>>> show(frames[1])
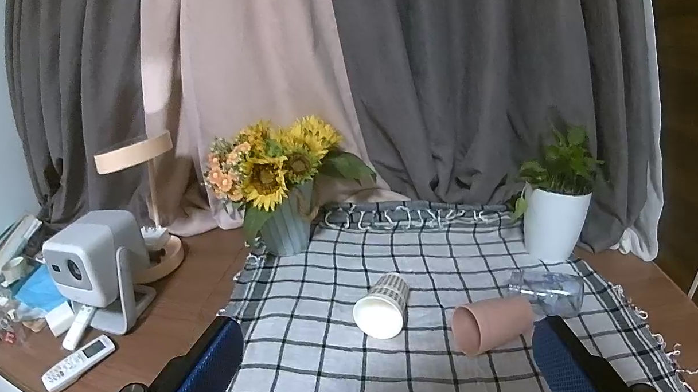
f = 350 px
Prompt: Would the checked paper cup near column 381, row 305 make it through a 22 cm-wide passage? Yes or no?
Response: Yes

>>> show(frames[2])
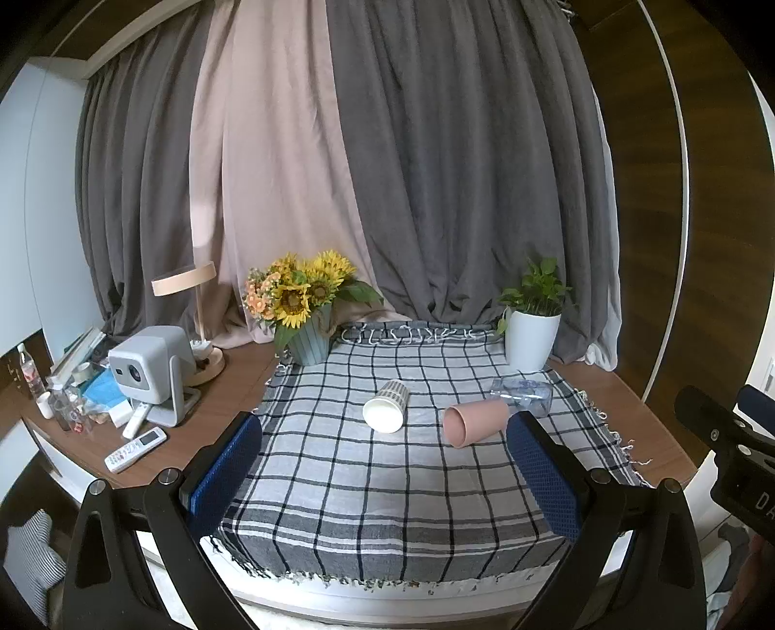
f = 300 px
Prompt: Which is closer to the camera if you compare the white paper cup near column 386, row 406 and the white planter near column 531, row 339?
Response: The white paper cup

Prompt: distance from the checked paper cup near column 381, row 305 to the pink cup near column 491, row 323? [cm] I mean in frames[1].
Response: 15.4 cm

